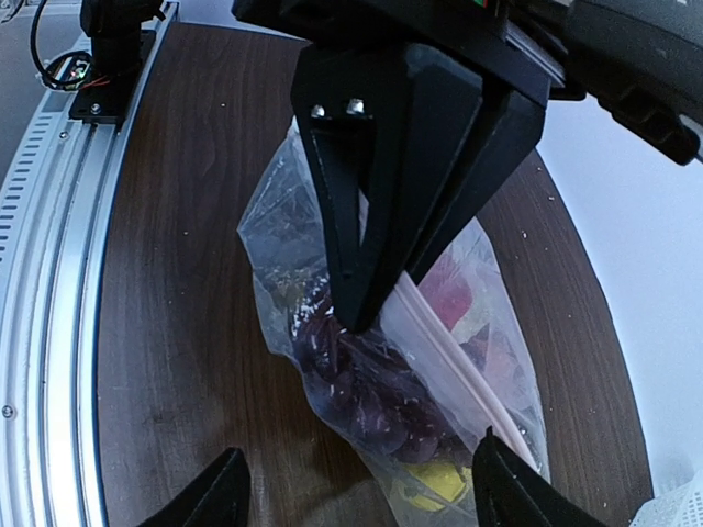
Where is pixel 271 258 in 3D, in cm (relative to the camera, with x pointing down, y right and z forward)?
(-0.1, -3.4, 14.5)

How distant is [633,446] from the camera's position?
1.372ft

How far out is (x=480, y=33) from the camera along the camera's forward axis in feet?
0.219

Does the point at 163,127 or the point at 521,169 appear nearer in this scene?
the point at 163,127

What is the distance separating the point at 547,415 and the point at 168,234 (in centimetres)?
45.2

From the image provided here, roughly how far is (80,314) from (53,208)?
4.37 inches

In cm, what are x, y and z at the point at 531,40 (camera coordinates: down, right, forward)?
(-5.9, 4.7, 8.0)

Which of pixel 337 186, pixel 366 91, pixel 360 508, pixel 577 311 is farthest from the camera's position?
pixel 577 311

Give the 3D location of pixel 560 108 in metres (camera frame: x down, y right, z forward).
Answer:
(-0.316, 0.420, 0.645)

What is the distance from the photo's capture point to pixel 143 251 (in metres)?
0.286

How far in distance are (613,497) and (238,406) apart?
1.662 ft

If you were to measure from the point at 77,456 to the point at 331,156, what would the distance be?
27.3 centimetres

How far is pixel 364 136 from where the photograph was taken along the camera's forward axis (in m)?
0.108

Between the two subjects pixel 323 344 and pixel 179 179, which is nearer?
pixel 323 344

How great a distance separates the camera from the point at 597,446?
0.388m

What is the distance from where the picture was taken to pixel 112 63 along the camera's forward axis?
1.057 ft

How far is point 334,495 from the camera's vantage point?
257 millimetres

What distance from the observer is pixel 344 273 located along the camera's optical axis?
0.109 metres

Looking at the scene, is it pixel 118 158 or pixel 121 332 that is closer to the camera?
pixel 121 332

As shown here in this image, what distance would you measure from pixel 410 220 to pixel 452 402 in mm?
50

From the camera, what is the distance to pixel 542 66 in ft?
0.278

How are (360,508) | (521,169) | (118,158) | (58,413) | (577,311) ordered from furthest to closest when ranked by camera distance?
(521,169) → (577,311) → (118,158) → (360,508) → (58,413)
